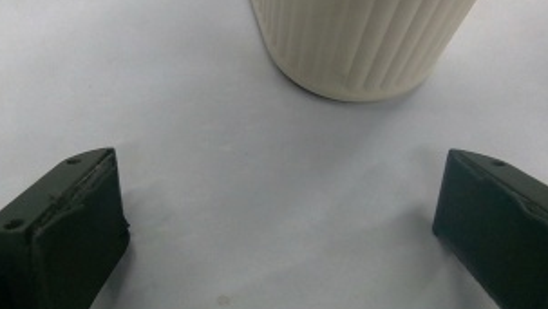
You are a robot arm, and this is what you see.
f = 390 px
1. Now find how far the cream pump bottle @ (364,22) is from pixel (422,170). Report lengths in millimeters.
45 mm
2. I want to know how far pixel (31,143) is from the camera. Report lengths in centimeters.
11.1 cm
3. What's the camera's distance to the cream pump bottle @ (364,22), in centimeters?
9.6 cm
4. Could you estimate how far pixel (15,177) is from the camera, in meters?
0.106 m
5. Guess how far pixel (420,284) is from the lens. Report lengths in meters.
0.100 m
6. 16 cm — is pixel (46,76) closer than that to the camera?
yes
